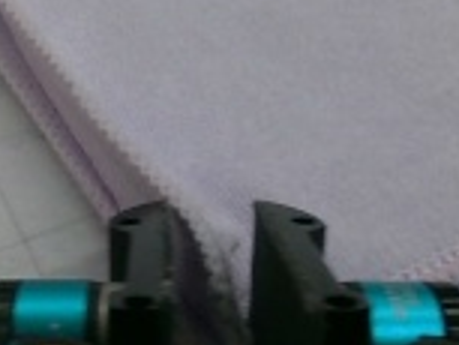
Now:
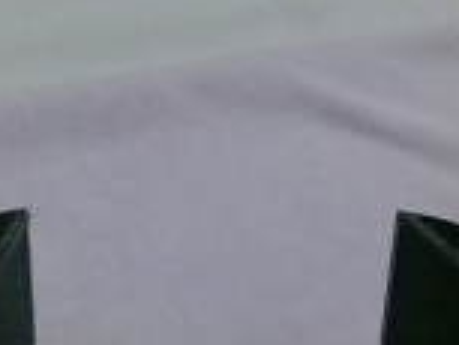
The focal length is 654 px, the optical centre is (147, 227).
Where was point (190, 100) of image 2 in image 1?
out of view
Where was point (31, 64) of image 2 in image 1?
out of view
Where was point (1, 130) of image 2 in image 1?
out of view
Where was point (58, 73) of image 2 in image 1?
out of view
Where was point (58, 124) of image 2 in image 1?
out of view
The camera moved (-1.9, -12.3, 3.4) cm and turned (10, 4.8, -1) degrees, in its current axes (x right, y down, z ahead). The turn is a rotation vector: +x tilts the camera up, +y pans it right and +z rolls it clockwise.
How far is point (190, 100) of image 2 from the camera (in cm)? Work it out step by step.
Same point in image 1: out of view, so can't triangulate
Depth ≈ 27.3 cm
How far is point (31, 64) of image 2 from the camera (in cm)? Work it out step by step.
Same point in image 1: out of view, so can't triangulate
Depth ≈ 27.0 cm
